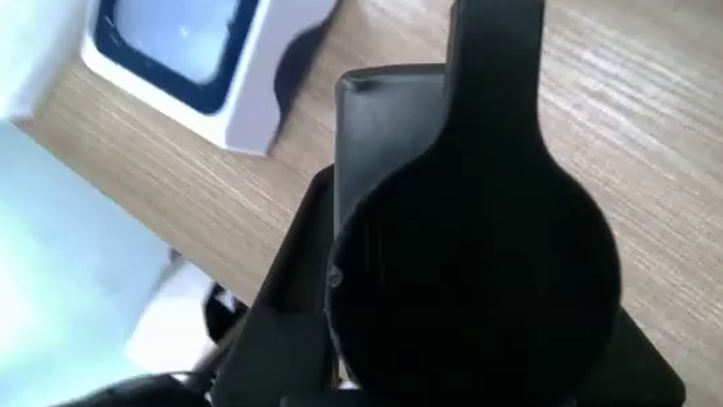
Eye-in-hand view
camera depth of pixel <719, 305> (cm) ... 18.3
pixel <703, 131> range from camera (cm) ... 18.0
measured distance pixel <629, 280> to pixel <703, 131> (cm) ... 7.1
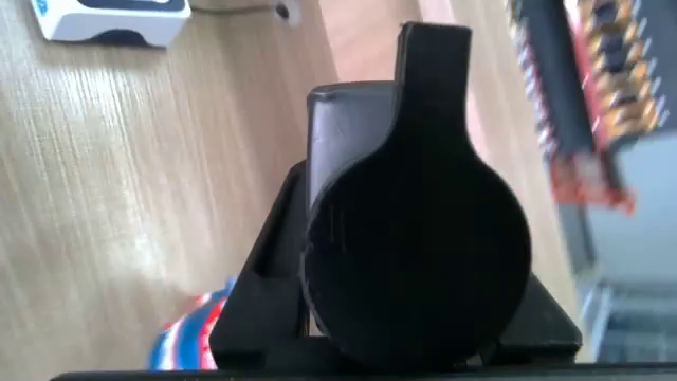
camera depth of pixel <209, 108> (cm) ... 38.0
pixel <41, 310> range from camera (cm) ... 24.8
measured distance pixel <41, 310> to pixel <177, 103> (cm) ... 21.3
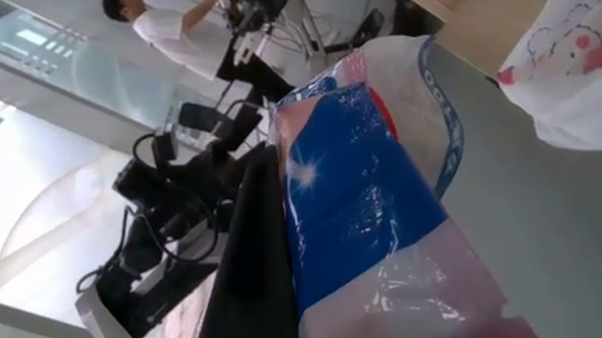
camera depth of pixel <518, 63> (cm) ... 56.3
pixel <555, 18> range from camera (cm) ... 54.1
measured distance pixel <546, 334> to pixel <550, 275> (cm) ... 16.0
